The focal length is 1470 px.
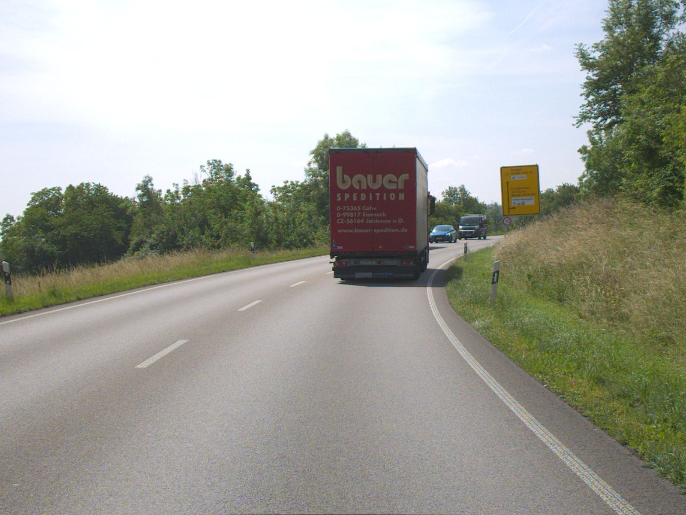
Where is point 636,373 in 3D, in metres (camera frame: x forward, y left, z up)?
(15.65, -3.12, -1.22)

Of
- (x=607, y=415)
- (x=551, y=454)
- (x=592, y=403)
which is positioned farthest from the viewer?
(x=592, y=403)

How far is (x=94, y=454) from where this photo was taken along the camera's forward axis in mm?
10096

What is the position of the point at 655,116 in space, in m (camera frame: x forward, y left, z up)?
(35.40, -7.52, 3.37)

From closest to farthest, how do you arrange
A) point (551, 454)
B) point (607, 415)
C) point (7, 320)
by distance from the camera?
point (551, 454)
point (607, 415)
point (7, 320)

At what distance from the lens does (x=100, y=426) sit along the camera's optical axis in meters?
11.6

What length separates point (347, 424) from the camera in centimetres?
1180

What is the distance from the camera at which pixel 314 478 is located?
920 centimetres

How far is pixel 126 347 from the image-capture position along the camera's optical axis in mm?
19171

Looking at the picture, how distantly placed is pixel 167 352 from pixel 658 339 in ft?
22.0

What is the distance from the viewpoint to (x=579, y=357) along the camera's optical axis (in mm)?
17889

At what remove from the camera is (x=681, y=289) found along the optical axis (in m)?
21.1

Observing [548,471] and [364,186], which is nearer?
[548,471]

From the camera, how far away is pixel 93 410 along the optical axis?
41.0ft

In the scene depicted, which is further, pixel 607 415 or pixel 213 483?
pixel 607 415

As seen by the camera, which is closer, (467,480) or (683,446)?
(467,480)

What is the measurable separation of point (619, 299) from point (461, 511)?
16505 millimetres

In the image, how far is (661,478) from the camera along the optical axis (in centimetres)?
931

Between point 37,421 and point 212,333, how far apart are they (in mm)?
9880

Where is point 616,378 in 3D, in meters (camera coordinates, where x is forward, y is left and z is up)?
(15.60, -2.90, -1.27)

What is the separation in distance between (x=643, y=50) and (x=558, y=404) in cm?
2857

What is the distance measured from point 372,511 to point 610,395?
611cm

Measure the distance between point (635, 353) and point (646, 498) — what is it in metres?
8.72
